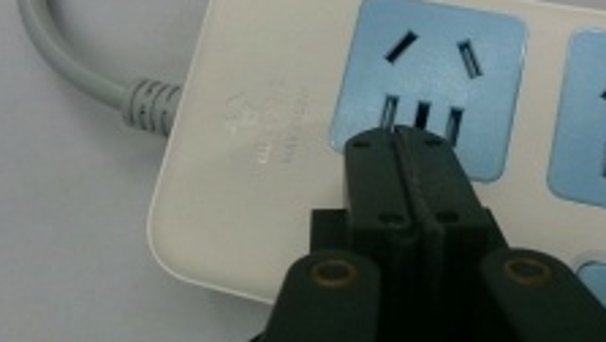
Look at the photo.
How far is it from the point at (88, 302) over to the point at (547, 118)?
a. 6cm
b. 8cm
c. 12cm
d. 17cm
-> c.
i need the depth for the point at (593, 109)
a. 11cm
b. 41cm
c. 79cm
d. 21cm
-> a.
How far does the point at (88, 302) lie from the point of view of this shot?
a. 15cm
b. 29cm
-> a.
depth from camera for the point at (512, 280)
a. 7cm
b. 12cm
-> a.
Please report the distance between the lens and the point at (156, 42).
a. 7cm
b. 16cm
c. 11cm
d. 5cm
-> b.
